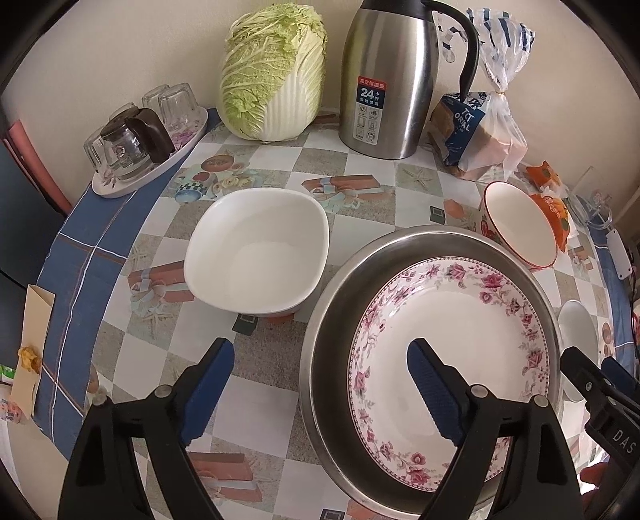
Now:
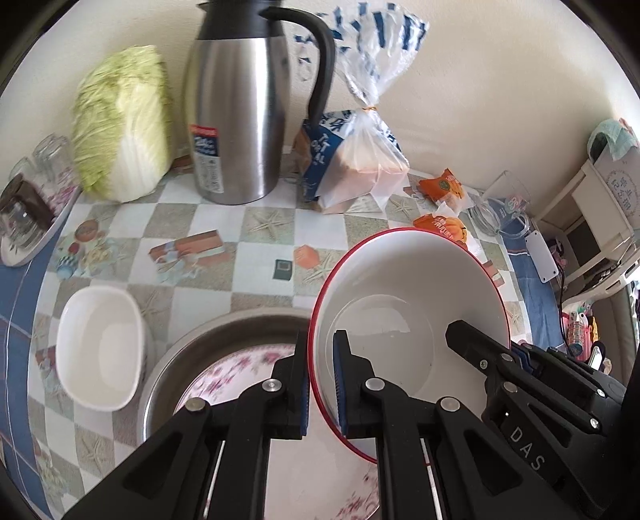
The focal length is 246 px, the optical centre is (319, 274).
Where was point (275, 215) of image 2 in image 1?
[422, 172]
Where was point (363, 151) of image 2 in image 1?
[499, 125]
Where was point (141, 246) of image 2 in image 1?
[292, 178]
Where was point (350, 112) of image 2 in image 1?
[486, 94]
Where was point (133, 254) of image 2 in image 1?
[283, 183]
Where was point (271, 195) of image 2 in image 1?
[413, 157]
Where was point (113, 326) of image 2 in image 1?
[255, 245]
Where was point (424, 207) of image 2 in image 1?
[531, 190]
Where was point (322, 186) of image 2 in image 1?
[467, 150]
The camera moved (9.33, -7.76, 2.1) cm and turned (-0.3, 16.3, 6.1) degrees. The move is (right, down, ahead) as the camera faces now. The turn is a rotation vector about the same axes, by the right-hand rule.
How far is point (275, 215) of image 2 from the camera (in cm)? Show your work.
Same point in image 1: (422, 172)
Lens distortion: too large to triangulate
Depth ~ 30.3 cm
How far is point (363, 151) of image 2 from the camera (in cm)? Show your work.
Same point in image 1: (499, 125)
Lens distortion: too large to triangulate
Depth ~ 23.3 cm
